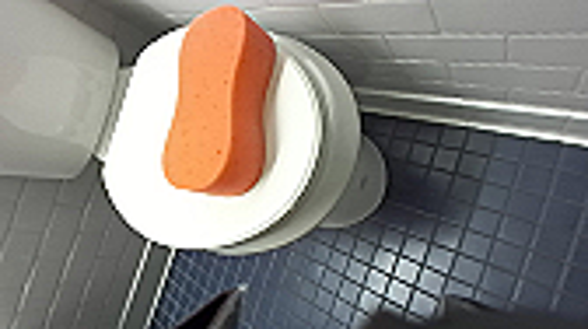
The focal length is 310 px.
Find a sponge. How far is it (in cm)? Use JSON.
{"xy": [222, 99], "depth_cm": 35.0}
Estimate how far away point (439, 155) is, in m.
0.698
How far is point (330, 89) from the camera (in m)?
0.386
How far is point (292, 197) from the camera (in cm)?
34.9
